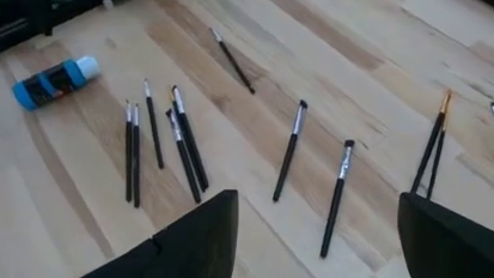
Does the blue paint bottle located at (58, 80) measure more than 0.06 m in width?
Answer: no
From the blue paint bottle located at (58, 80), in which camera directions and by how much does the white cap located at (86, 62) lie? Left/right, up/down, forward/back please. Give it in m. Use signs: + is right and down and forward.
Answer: 0.022, -0.027, 0.025
